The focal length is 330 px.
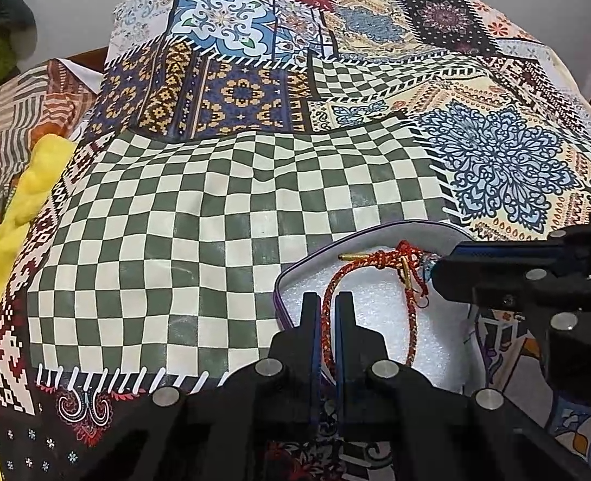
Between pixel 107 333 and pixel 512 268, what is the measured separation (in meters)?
0.182

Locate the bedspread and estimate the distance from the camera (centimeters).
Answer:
(245, 217), 18.4 centimeters

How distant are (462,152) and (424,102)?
0.234 feet

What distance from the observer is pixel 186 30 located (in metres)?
0.286

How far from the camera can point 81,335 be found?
146 millimetres

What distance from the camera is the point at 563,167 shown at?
0.183m

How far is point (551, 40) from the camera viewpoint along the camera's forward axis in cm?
111.1

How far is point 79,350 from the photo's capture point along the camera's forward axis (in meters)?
0.144

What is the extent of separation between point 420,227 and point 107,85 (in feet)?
1.189

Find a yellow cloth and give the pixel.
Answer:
[6, 227]

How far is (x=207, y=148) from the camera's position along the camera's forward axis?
22.7 centimetres

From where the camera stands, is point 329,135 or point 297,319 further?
point 329,135

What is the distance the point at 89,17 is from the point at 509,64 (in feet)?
4.564

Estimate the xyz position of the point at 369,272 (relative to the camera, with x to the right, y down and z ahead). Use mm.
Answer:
(33, 14, 145)

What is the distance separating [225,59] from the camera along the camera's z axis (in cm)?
30.9

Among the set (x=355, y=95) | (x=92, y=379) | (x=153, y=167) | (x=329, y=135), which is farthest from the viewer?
(x=355, y=95)

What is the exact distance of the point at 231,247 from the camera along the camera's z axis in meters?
0.179

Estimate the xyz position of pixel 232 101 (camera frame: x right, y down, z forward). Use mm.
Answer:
(-62, -129, 290)

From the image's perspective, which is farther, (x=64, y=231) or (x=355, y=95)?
(x=355, y=95)
